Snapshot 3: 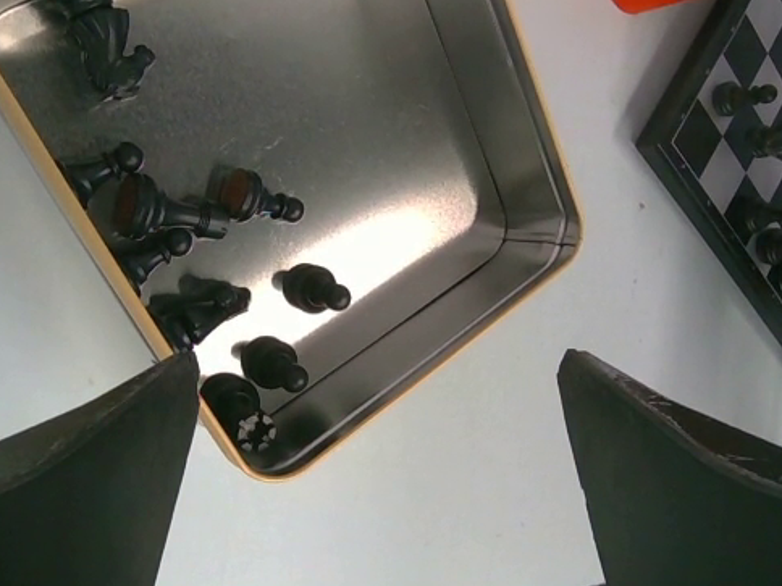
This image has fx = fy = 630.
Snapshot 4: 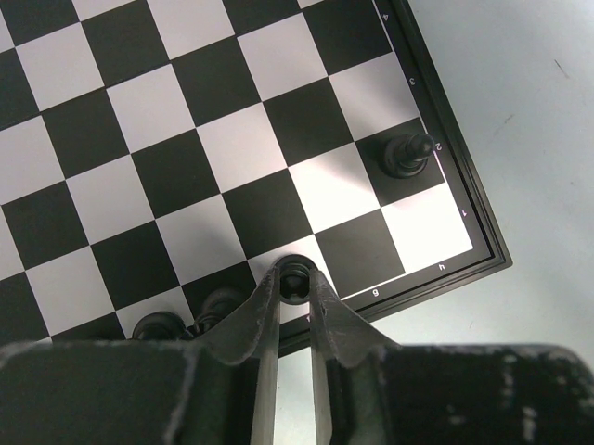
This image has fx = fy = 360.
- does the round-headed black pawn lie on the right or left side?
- Right.
